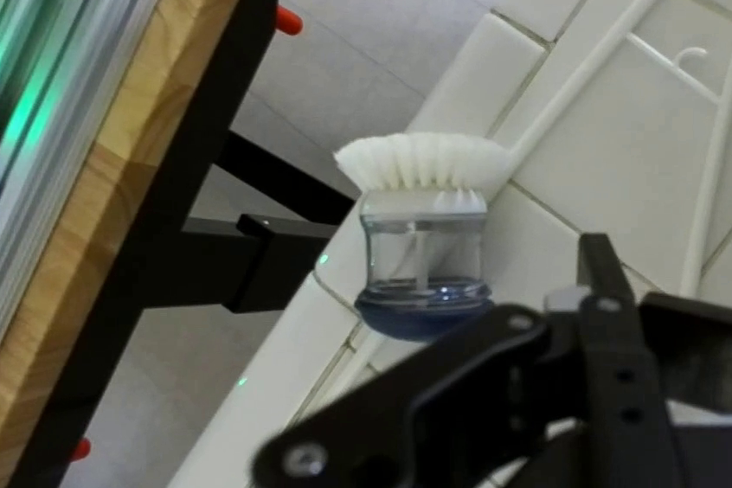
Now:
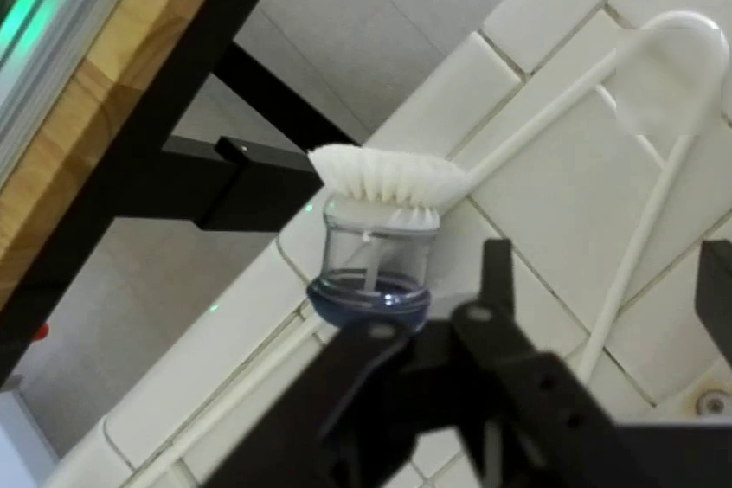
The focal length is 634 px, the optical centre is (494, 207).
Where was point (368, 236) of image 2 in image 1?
[413, 228]
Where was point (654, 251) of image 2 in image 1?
[728, 196]
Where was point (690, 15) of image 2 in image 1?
out of view
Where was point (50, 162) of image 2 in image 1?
[71, 253]
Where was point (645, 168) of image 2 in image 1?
[699, 107]
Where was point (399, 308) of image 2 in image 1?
[459, 302]
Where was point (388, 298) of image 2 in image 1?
[445, 293]
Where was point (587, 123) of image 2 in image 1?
[625, 76]
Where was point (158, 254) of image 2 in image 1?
[194, 363]
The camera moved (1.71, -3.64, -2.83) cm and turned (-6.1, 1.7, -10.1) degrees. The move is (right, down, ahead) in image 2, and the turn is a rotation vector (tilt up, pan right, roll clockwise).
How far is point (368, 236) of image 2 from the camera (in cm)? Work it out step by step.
In image 1: (413, 228)
Lens distortion: small
Without the rotation = (413, 228) rotated by (6.1, -1.7, 10.1) degrees = (397, 144)
Disparity in y = 144 - 236 = -92 px
Pixels from centre = 144 - 207 = -63 px
Depth = (focal length * move down - pixels from centre * move ahead) / disparity = (634 * (-3.64) - (-63) * (-2.83)) / (-92) = (-2307.76 - 178.29) / (-92) = -2486.05 / (-92) = 27.0 cm
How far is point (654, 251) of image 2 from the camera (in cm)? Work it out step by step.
In image 1: (728, 196)
Lens distortion: small
Without the rotation = (728, 196) rotated by (6.1, -1.7, 10.1) degrees = (712, 168)
Disparity in y = 168 - 251 = -83 px
Pixels from centre = 168 - 207 = -39 px
Depth = (focal length * move down - pixels from centre * move ahead) / disparity = (634 * (-3.64) - (-39) * (-2.83)) / (-83) = (-2307.76 - 110.37) / (-83) = -2418.13 / (-83) = 29.1 cm
